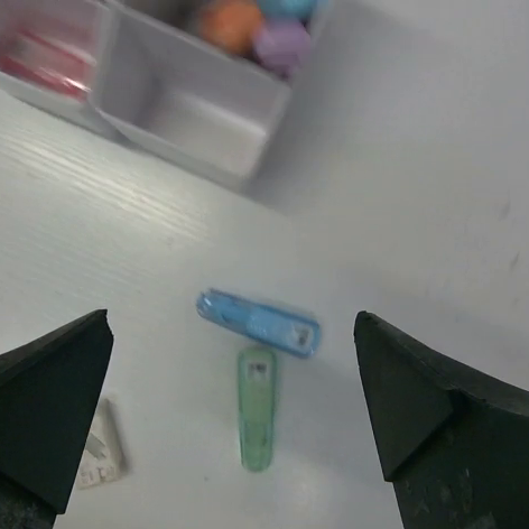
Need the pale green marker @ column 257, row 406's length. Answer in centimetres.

It's 9 centimetres long.

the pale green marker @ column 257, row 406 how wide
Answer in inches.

It measures about 1 inch.

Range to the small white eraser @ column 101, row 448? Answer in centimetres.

Roughly 29 centimetres.

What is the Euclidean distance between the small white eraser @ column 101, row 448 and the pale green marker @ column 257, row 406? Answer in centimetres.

I'd say 11 centimetres.

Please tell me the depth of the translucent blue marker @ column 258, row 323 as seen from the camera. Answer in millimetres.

Somewhere near 294 millimetres.

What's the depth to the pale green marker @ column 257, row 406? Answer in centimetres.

That's 30 centimetres.

